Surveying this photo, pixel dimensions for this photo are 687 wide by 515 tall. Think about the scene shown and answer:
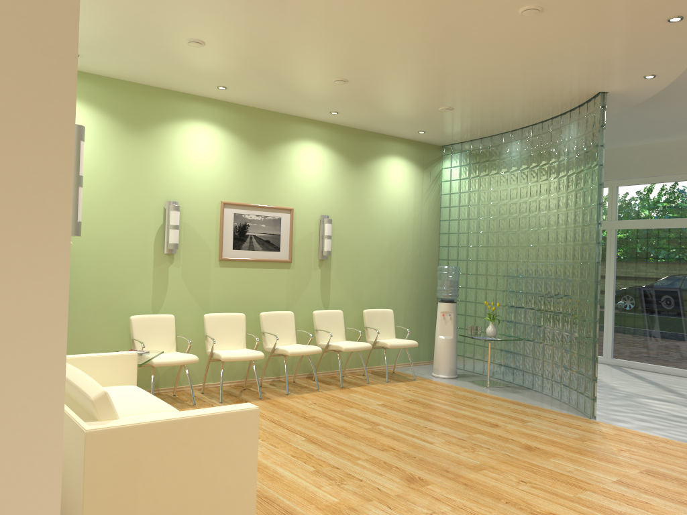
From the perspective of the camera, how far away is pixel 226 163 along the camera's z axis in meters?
6.99

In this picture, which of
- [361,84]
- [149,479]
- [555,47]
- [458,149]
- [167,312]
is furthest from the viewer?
[458,149]

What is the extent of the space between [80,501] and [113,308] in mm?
3859

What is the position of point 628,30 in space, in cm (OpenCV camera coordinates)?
(217, -172, 452)

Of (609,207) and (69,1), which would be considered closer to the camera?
(69,1)

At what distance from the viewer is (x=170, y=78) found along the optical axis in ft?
20.1

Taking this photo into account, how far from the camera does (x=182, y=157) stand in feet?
21.9

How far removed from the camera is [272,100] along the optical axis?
6.89 m

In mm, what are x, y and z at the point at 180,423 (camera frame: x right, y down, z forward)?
(-788, 801, 2870)

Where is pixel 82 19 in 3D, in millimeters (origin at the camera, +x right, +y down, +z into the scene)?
(-2050, -1871, 4667)

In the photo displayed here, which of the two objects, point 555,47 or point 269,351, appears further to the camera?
point 269,351

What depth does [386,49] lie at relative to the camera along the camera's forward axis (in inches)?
201

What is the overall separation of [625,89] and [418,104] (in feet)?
7.04

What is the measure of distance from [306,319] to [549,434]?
3361 mm

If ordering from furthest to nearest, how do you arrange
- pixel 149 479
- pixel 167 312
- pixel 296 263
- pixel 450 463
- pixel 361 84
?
pixel 296 263, pixel 167 312, pixel 361 84, pixel 450 463, pixel 149 479

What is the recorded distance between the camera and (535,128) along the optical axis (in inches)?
297

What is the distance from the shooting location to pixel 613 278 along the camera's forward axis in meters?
9.66

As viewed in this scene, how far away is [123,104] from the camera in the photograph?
627cm

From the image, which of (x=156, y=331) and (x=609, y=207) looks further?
(x=609, y=207)

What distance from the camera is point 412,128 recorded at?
8.03m

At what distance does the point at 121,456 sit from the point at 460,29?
380 centimetres

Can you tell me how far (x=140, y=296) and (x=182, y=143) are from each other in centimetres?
175

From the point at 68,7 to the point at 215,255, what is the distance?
4.88 metres
